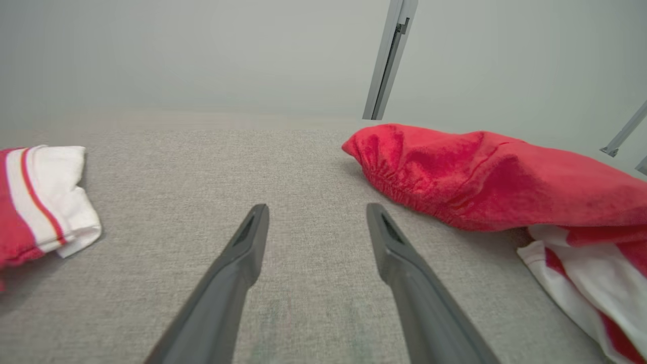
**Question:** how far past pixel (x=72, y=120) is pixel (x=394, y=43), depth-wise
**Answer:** 12.2 inches.

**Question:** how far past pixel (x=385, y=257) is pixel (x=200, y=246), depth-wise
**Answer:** 3.6 inches.

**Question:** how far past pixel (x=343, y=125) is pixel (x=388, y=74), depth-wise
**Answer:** 11.3 inches.

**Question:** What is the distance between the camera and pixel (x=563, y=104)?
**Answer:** 30.5 inches.

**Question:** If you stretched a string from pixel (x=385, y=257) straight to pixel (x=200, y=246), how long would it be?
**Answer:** 5.5 inches.

